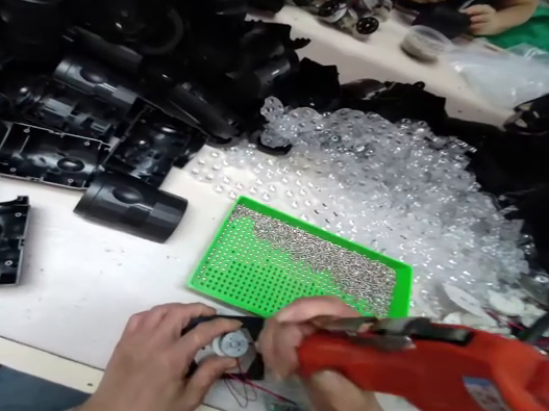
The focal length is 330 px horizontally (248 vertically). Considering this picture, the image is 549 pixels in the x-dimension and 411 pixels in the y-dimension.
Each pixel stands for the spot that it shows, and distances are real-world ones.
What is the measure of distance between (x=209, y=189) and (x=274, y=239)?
11.4 centimetres

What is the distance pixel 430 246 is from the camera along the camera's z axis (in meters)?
0.533

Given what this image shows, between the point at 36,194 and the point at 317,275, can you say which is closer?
the point at 36,194

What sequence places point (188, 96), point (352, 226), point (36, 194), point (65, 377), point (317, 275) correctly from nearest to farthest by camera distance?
point (65, 377) → point (36, 194) → point (188, 96) → point (317, 275) → point (352, 226)

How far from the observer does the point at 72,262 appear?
31.9 centimetres

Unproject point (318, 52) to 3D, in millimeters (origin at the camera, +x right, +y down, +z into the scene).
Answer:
(90, -417, 673)

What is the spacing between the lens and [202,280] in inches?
14.34

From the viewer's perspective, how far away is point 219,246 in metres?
0.388

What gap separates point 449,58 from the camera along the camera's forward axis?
0.850 meters

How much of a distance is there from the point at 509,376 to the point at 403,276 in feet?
1.109

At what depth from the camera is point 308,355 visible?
0.765 feet

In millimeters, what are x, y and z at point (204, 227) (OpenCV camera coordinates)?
(-86, 35, 401)

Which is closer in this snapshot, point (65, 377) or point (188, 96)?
point (65, 377)

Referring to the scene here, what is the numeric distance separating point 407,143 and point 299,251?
25.9 cm

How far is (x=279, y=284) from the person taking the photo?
0.404 m

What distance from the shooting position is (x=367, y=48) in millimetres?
772

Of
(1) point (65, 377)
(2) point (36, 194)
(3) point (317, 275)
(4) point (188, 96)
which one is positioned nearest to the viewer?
(1) point (65, 377)

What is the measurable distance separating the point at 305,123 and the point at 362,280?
282mm

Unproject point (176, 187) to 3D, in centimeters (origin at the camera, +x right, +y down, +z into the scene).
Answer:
(-12.4, -3.0, 40.2)

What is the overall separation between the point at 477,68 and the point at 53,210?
99.6 cm

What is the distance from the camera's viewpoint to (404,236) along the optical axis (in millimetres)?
522

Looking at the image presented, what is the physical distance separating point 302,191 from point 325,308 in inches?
11.37
